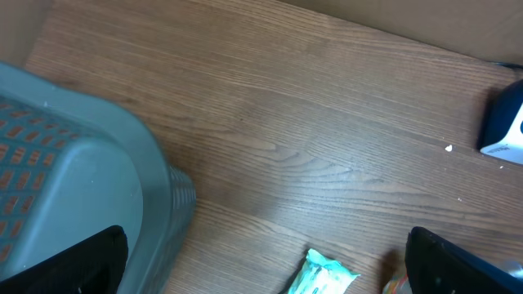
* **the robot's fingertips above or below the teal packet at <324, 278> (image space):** Above.
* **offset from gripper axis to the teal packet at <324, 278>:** 0.089 m to the right, 0.267 m down.
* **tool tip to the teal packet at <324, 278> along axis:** 0.192 m.
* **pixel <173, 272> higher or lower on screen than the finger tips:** Lower.
